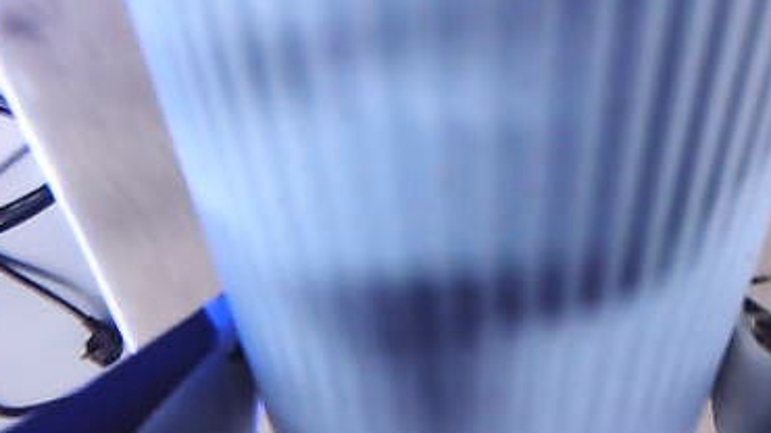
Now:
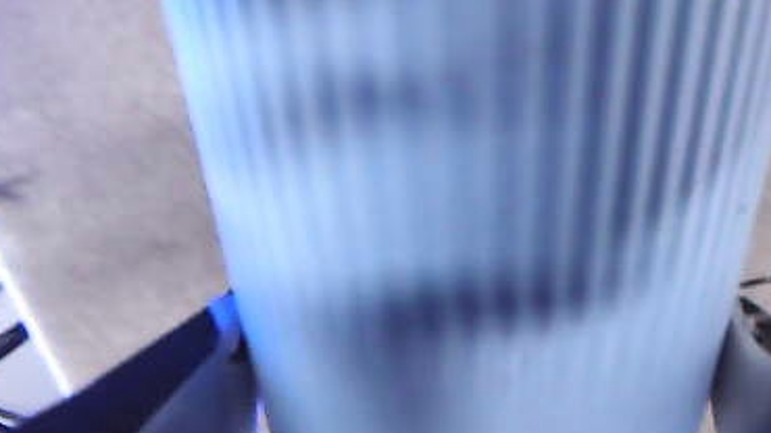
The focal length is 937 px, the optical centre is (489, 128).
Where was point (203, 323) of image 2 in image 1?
on the gripper
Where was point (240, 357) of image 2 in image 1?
on the gripper
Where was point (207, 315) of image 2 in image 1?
on the gripper
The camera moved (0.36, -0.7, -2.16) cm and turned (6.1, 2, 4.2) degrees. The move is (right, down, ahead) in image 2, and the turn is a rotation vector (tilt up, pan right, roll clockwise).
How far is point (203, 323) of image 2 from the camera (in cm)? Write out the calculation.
Same point in image 1: it moves with the camera, so can't triangulate
Depth ≈ 11.2 cm
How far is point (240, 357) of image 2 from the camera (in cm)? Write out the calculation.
Same point in image 1: it moves with the camera, so can't triangulate
Depth ≈ 11.4 cm
